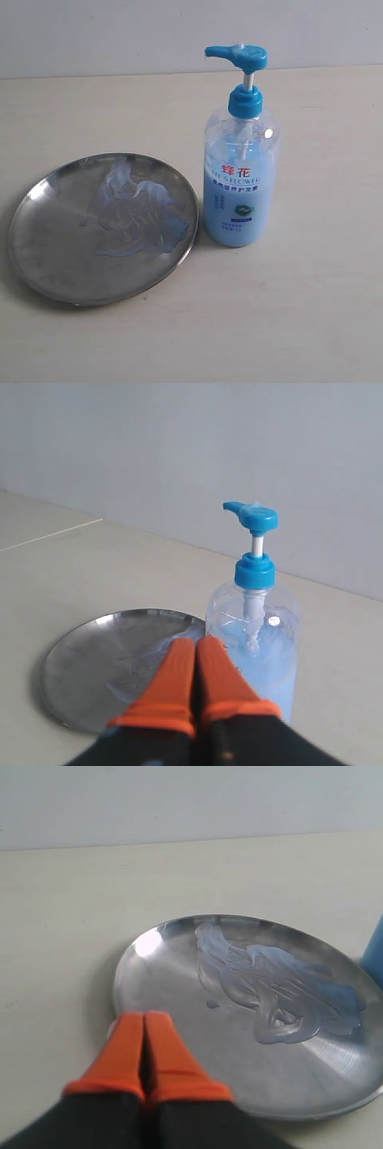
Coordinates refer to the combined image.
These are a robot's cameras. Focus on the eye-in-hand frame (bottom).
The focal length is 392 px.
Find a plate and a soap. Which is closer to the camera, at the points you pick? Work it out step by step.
Plate: pixel (320, 1078), depth: about 30.6 cm
Soap: pixel (272, 986), depth: about 39.2 cm
Depths: 30.6 < 39.2
Answer: plate
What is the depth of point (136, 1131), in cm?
6.5
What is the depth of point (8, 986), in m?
0.378
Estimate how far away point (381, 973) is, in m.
0.390
